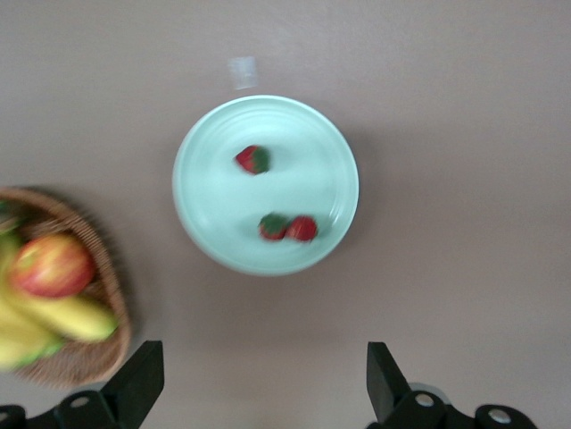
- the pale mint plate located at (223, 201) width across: 199 mm
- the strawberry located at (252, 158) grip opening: 35 mm
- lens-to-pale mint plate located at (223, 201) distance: 396 mm
